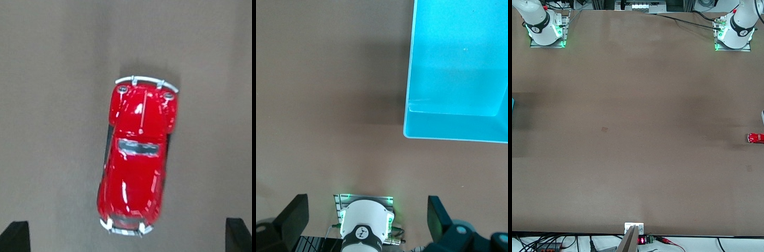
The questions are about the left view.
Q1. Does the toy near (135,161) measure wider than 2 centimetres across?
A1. yes

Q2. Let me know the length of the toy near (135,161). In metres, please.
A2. 0.116

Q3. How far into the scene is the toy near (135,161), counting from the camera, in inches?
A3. 8.5

